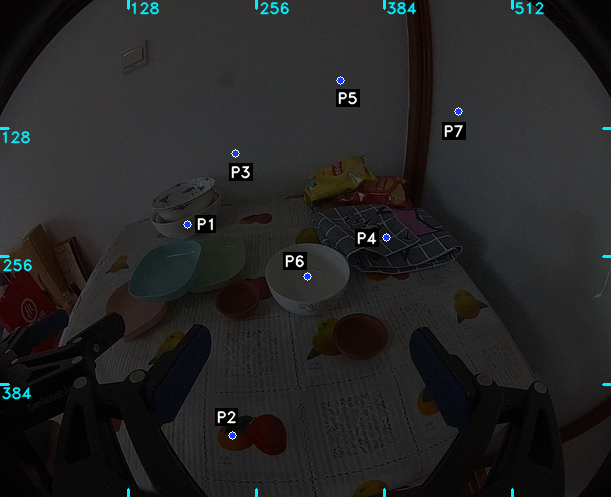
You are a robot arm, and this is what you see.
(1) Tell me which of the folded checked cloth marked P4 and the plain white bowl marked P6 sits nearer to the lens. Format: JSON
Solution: {"result": "plain white bowl"}
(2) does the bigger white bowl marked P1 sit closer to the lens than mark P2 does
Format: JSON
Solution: {"result": false}
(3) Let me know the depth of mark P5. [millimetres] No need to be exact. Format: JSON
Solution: {"result_mm": 508}
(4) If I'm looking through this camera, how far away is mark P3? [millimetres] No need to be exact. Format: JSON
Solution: {"result_mm": 591}
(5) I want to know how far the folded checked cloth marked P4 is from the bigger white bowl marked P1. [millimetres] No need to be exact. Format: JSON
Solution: {"result_mm": 431}
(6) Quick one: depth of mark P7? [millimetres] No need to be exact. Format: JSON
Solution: {"result_mm": 432}
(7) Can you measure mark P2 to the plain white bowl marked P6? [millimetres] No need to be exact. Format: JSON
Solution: {"result_mm": 266}
